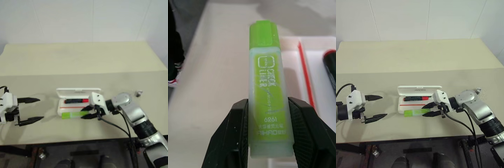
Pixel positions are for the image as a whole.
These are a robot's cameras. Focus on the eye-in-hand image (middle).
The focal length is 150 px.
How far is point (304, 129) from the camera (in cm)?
6.6
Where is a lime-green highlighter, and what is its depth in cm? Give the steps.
Location: (269, 91)
Edges: (249, 89), (285, 89)
Span in the image = 285 - 249 = 36 px
True span ≈ 2.3 cm
Distance from the camera = focal length * true span / span in the image = 150 * 2.3 / 36 = 9.6 cm
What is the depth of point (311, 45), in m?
0.183
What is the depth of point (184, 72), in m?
0.174
